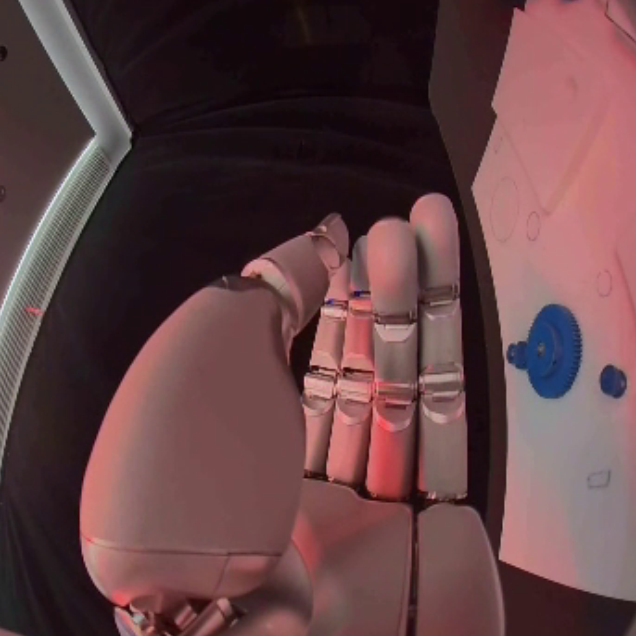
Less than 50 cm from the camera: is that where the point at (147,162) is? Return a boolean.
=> false
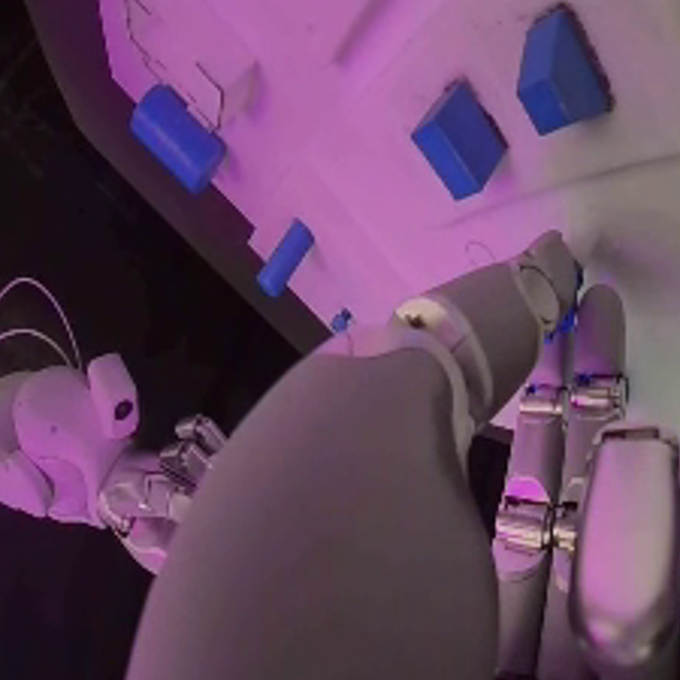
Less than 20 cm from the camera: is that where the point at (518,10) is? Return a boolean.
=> true
